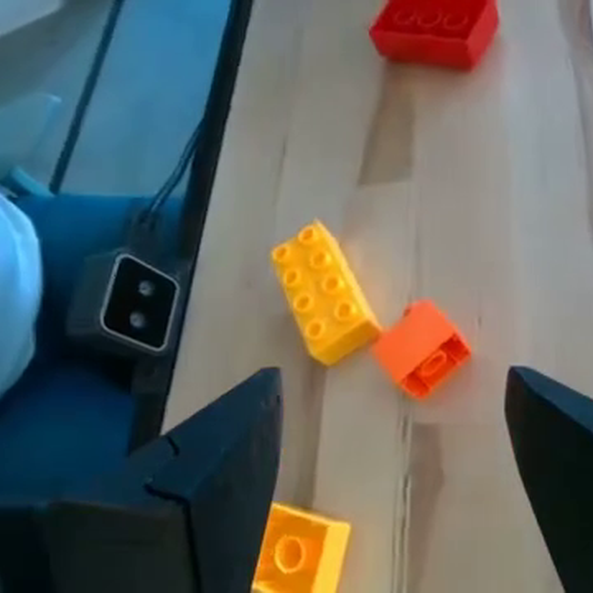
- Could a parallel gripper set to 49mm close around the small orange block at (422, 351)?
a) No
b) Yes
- b)
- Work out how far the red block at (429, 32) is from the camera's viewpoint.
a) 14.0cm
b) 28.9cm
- b)
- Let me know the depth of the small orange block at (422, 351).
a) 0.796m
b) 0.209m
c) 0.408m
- b)
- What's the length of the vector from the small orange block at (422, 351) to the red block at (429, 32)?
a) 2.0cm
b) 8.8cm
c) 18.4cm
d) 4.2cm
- c)
